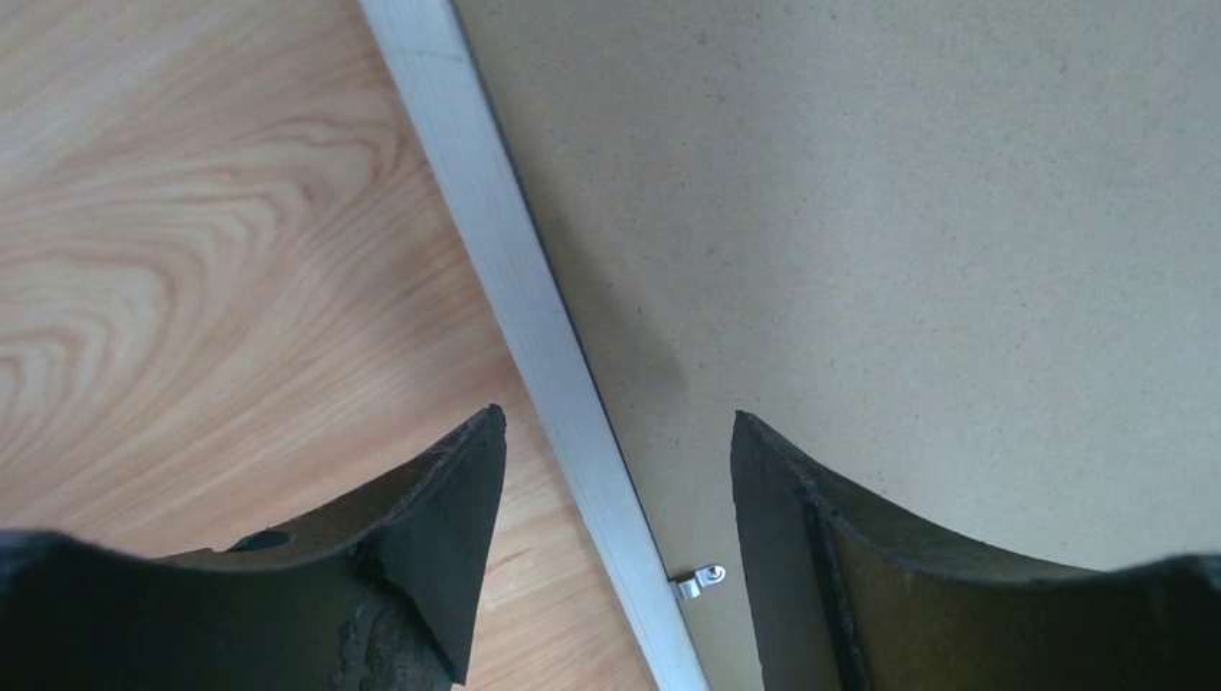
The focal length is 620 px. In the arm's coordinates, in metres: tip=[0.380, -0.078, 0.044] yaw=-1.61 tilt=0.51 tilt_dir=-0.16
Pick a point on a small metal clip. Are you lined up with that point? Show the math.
Small metal clip: pixel (688, 586)
Spot straight below the gripper: (608, 369)
Gap right in the image ≈ 0.029 m
Gap up in the image ≈ -0.082 m
Image right, in the arm's axes = (cos(yaw), sin(yaw)) = (cos(-1.61), sin(-1.61)) = (-0.039, -0.999)
Image up, in the arm's axes = (-sin(yaw), cos(yaw)) = (0.999, -0.039)
Move = gap right × image right + gap up × image up = 0.029 × (-0.039, -0.999) + (-0.082) × (0.999, -0.039) = (-0.083, -0.026) m
New position = tip + move = (0.380, -0.078) + (-0.083, -0.026) = (0.297, -0.104) m
Length of the move = √((-0.083)² + (-0.026)²) = 0.087 m
Lined up (within 0.02 m)? 0.087 ≥ 0.02, so no
